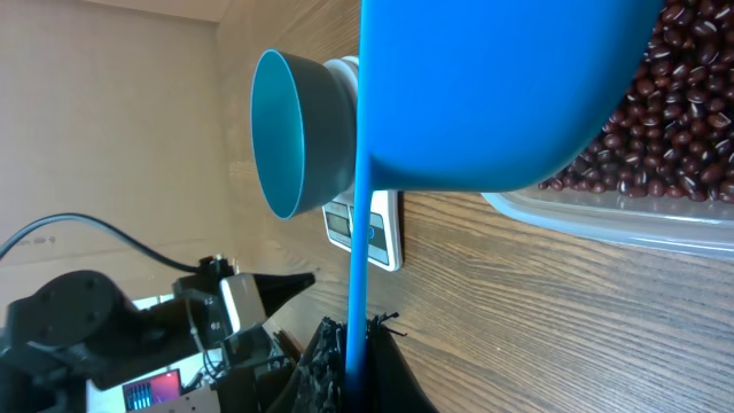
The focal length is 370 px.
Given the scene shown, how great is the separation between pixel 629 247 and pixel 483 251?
4.07 inches

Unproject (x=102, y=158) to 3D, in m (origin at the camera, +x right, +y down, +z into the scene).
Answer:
(-0.619, -0.109, 0.875)

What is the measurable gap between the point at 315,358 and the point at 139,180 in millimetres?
1020

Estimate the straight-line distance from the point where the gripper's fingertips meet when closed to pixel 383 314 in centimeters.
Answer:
34.6

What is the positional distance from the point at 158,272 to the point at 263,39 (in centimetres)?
66.3

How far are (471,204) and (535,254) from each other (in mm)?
63

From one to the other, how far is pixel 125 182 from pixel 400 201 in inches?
32.34

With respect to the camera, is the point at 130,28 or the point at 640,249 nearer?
the point at 640,249

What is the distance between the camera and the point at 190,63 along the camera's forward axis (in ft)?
3.13

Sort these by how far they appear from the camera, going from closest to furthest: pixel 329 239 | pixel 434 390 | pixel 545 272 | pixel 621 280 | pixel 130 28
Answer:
pixel 621 280 < pixel 545 272 < pixel 434 390 < pixel 329 239 < pixel 130 28

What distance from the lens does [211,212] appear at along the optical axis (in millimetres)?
1031

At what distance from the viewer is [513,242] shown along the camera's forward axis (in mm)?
265

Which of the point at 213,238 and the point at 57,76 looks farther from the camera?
the point at 213,238

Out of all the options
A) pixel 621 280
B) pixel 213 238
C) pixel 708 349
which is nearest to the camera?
pixel 708 349

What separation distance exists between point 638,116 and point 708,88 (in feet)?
0.07

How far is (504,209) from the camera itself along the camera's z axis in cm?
18.1

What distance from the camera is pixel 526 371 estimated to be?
0.27 meters

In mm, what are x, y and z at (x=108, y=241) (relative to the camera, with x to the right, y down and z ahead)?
(-625, 90, 904)

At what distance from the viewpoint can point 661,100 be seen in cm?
14.1

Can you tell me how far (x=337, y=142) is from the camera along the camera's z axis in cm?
32.6

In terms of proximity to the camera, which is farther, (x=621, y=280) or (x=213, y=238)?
(x=213, y=238)

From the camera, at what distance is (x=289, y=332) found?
75.5 centimetres

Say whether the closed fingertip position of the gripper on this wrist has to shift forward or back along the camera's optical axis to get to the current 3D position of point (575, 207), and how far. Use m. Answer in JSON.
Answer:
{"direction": "forward", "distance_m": 0.065}

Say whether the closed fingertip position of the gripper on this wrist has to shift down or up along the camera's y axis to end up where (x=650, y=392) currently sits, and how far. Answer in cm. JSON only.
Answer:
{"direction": "down", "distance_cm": 6.6}

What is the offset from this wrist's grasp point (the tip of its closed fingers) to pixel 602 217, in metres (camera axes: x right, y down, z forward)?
(0.096, -0.030, 0.053)

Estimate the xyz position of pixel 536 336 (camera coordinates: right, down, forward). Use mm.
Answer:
(120, 91, 256)

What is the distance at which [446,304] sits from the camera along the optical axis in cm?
33.4
